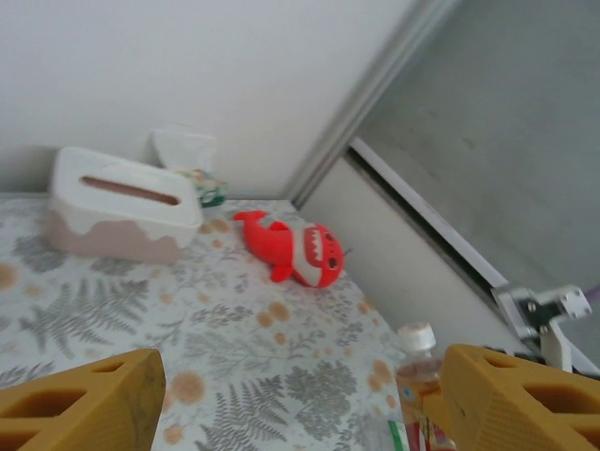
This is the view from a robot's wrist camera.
viewer distance to the point at (x=180, y=264)	0.579 metres
viewer distance to the point at (x=351, y=40)	0.755 metres
viewer distance to the point at (x=182, y=62)	0.566 metres
